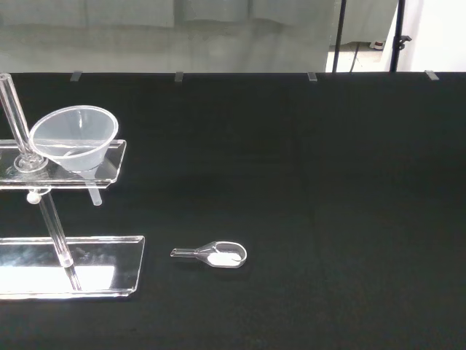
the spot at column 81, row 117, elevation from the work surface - 21.6 cm
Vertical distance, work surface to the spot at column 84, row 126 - 20.6 cm
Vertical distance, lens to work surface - 49.5 cm
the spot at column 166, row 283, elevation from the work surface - 0.0 cm
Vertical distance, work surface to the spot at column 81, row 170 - 18.8 cm
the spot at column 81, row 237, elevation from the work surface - 0.0 cm
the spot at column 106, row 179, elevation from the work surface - 18.4 cm
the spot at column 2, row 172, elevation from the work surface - 18.5 cm
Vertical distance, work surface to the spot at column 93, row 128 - 20.6 cm
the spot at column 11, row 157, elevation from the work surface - 19.1 cm
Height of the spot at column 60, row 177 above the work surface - 18.3 cm
